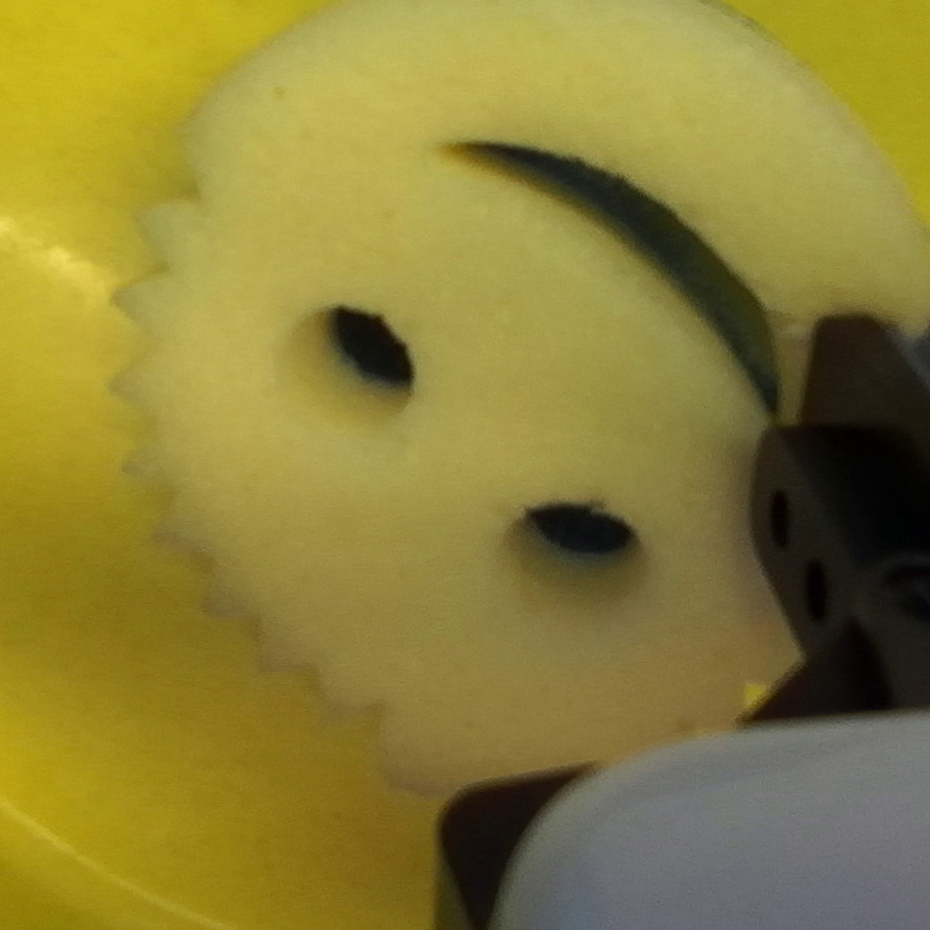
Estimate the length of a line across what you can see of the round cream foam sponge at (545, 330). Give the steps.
Real size ≈ 9.9 cm
Opposite edges: (259, 632), (799, 63)
Size in pixels = √((799 − 259)² + (632 − 63)²) = 784 px
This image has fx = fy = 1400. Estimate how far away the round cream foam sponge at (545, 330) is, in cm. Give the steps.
Distance from the camera = focal length × real size ÷ size in pixels = 1400 × 9.9 ÷ 784 = 17.7 cm
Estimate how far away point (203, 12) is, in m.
0.197
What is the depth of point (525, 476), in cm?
17.0
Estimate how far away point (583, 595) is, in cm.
17.7
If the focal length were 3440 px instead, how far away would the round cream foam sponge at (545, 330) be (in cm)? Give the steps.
Distance from the camera = focal length × real size ÷ size in pixels = 3440 × 9.9 ÷ 784 = 43.4 cm
